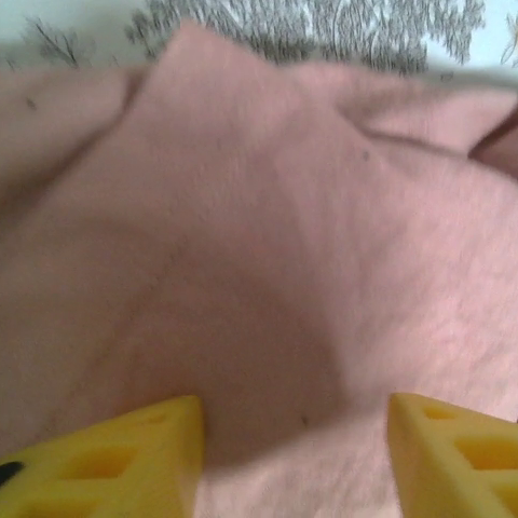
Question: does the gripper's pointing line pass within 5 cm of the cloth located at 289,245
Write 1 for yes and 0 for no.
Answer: 1

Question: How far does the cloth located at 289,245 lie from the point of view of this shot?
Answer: Approx. 9.7 cm.

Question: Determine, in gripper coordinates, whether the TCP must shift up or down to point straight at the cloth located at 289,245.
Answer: Up.

